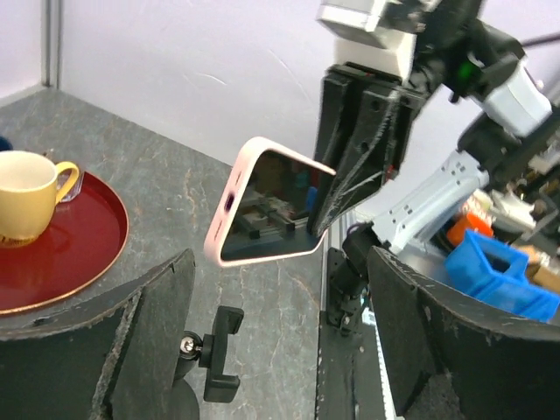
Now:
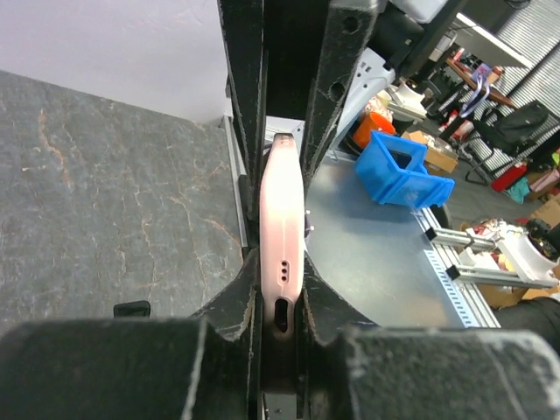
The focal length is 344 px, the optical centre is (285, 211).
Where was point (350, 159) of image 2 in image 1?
[441, 255]
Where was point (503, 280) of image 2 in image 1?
out of view
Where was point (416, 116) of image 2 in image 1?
[524, 228]
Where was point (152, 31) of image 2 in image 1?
[282, 122]
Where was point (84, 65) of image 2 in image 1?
[225, 141]
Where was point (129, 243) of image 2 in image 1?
[227, 282]
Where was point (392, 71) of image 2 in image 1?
[486, 173]
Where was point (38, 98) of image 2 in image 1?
[188, 161]
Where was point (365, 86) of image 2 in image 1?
[458, 182]
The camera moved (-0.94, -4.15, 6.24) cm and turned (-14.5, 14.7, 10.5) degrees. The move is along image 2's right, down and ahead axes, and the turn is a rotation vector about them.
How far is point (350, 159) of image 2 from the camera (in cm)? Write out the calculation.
Same point in image 1: (441, 255)
Lens distortion: small
Corrected for the turn = (441, 255) rotated by (14.5, -14.7, -10.5) degrees = (342, 148)
Parallax in y = 148 - 159 = -11 px
Pixels from centre = 148 - 211 = -63 px
Depth = (focal length * move down - pixels from centre * move ahead) / parallax = (344 * (-4.15) - (-63) * 6.24) / (-11) = (-1427.6 - (-393.12)) / (-11) = -1034.48 / (-11) = 94.0 cm
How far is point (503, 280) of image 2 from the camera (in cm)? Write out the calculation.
Same point in image 1: out of view, so can't triangulate
Depth by eye ~ 83.6 cm
